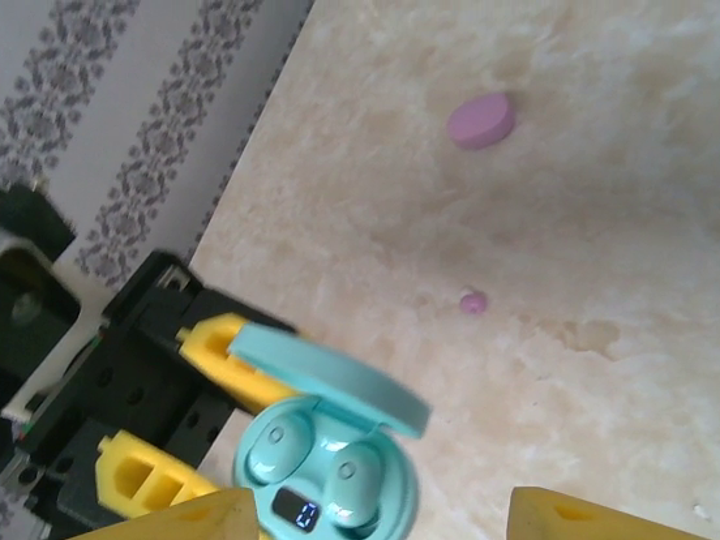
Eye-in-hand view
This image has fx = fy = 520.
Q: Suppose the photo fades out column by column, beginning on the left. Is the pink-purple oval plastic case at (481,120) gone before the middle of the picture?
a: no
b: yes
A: a: no
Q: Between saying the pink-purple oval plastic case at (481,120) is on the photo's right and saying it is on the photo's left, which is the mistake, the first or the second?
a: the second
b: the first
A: a: the second
